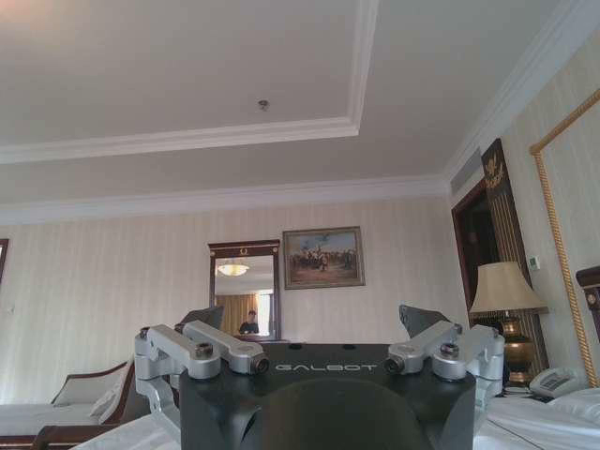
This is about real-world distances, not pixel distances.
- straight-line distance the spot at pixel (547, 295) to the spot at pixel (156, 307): 10.8 ft
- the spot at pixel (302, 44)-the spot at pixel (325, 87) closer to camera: the spot at pixel (302, 44)
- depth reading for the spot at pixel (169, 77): 7.8 ft
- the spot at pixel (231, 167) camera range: 11.3 ft
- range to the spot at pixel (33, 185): 11.8 ft
